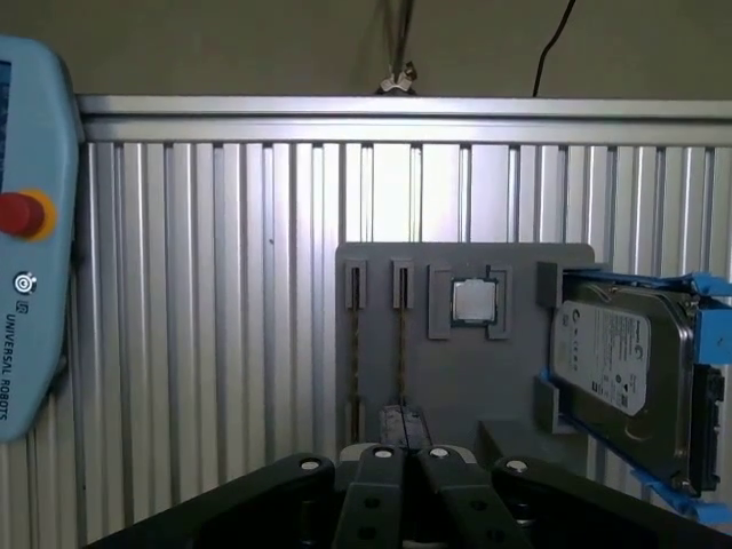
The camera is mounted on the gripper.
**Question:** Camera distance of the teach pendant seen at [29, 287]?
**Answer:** 32.5 centimeters

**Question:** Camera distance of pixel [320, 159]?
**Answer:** 36.1 centimeters

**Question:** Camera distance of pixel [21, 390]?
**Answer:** 33.1 centimeters

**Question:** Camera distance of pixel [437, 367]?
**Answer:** 36.1 centimeters

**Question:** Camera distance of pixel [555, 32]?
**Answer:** 104.5 centimeters

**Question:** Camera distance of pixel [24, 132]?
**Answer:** 32.0 centimeters

